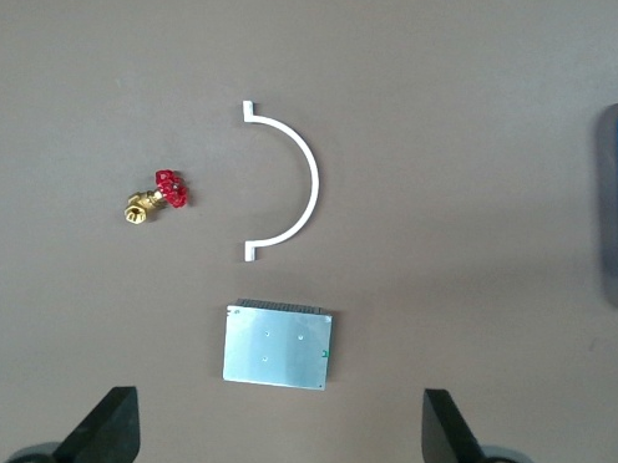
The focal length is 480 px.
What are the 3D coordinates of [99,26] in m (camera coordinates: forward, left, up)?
(0.601, 0.263, 0.256)

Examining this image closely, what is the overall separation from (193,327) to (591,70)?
60.1cm

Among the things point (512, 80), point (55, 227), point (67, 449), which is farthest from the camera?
point (55, 227)

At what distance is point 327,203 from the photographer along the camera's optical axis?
61.8cm

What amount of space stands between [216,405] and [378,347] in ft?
0.768

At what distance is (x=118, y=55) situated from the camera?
0.605m

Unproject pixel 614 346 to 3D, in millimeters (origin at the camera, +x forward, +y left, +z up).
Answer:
(628, -402, -152)

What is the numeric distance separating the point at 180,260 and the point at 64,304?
0.171 meters

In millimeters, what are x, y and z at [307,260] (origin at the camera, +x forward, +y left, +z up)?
(628, 2, -38)

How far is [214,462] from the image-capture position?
0.666 m

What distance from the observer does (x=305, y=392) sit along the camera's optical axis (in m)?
0.650

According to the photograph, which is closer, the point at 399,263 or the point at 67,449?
the point at 67,449

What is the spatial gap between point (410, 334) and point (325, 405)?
0.492 ft

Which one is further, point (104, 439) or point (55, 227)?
point (55, 227)

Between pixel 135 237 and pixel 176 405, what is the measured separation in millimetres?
237

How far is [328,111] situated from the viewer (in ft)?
1.983

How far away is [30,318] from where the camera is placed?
2.134ft

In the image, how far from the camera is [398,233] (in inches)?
24.40

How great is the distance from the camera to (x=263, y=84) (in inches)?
23.75

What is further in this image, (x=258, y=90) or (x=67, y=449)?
(x=258, y=90)

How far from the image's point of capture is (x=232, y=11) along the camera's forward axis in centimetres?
59.4

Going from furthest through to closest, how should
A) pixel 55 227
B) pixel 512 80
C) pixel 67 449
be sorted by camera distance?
1. pixel 55 227
2. pixel 512 80
3. pixel 67 449

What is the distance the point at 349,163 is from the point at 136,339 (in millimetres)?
368
